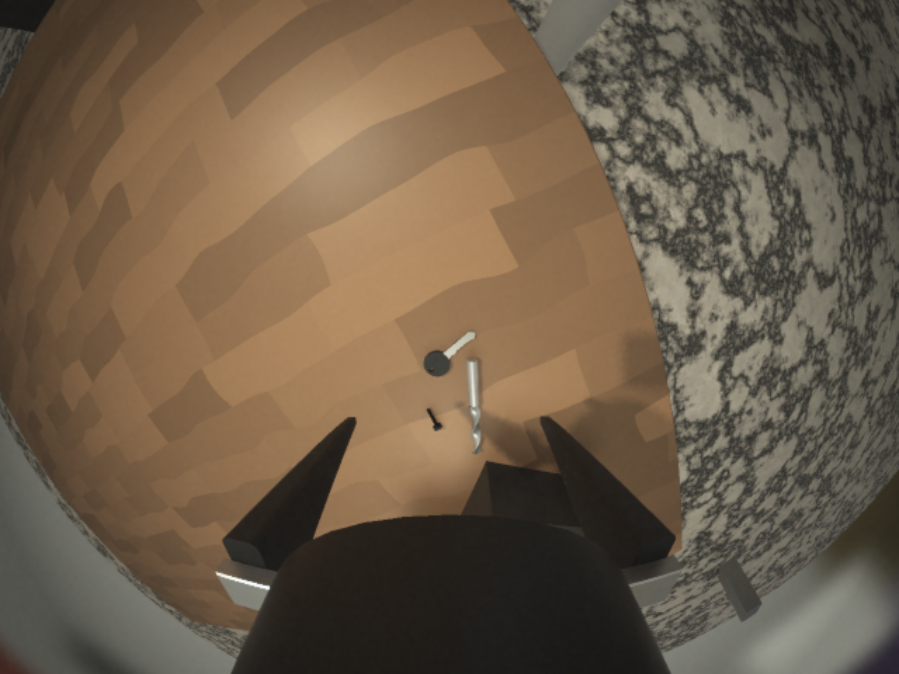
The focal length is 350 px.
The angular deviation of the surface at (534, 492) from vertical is 0 degrees.
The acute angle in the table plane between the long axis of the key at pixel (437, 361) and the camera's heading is 36 degrees.
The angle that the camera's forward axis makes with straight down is 20 degrees.
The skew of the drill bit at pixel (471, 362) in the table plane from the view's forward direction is 6 degrees.
